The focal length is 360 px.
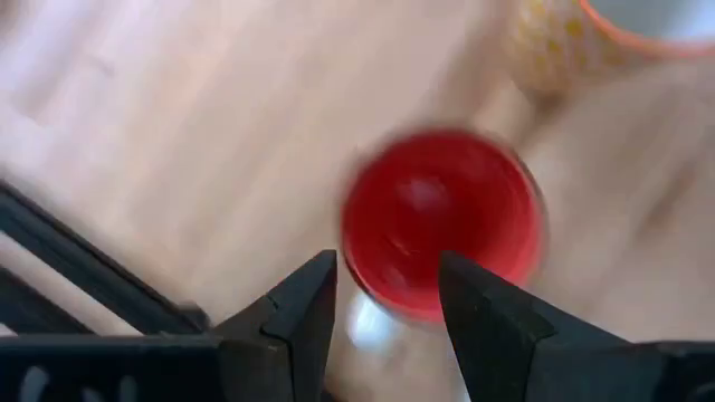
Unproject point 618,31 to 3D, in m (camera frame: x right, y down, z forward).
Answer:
(0.105, -0.070, 0.146)

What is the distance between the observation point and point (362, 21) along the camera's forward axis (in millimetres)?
257

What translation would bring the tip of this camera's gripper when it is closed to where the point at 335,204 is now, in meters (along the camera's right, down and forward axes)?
(-0.028, -0.019, 0.152)

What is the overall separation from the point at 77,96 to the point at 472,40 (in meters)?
0.293

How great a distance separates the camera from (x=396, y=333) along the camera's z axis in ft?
0.858

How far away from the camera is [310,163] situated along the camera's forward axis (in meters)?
0.261

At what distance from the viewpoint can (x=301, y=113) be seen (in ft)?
0.855

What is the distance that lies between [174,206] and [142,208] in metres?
0.025

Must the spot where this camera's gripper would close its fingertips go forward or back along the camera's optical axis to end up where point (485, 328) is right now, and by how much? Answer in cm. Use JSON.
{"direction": "back", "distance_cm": 3.4}

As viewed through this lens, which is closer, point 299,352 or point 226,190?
point 299,352

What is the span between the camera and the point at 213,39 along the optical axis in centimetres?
26.2

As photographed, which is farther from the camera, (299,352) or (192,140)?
(192,140)

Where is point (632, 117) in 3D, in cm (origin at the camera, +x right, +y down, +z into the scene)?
(19.0, -6.0, 24.9)

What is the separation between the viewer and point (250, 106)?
0.262 meters

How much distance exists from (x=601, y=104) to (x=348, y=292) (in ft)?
0.728

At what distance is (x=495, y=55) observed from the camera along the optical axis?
0.828 feet

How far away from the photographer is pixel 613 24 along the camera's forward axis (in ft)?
0.513

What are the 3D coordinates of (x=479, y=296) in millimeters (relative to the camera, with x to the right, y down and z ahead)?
(25, 20, 77)

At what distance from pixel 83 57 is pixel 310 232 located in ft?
0.705

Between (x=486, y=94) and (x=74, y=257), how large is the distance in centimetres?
32.3

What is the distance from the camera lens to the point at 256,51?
0.856ft

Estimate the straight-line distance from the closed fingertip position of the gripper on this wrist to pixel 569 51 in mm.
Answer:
148

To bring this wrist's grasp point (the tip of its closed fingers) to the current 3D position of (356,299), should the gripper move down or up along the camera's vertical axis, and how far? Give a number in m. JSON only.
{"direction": "down", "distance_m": 0.050}

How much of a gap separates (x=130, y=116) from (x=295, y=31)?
13.8 centimetres

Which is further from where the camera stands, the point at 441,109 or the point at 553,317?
the point at 441,109
